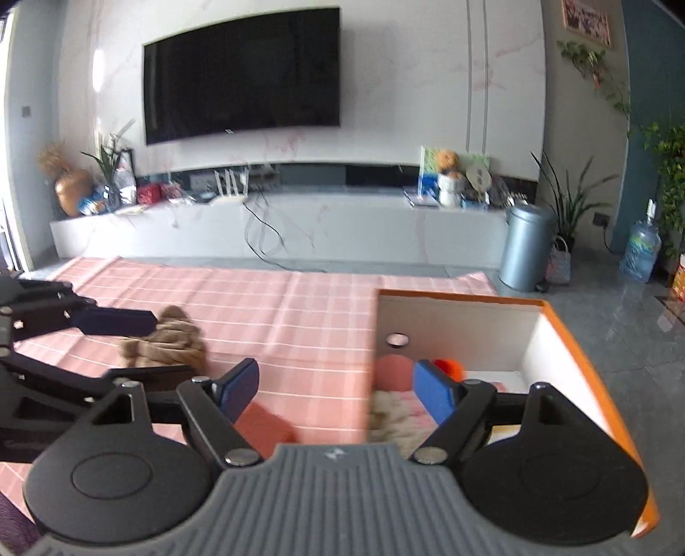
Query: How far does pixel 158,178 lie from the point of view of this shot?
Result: about 176.8 cm
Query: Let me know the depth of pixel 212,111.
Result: about 146.9 cm
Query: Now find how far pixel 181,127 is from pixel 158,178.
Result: about 42.7 cm
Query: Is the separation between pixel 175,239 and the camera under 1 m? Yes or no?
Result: no
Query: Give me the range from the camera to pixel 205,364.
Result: about 38.3 cm
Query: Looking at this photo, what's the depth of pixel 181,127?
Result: about 151.5 cm
